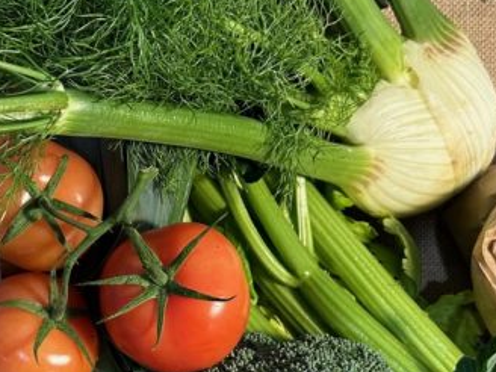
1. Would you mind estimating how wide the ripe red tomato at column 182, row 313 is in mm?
67
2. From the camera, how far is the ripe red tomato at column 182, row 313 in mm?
448
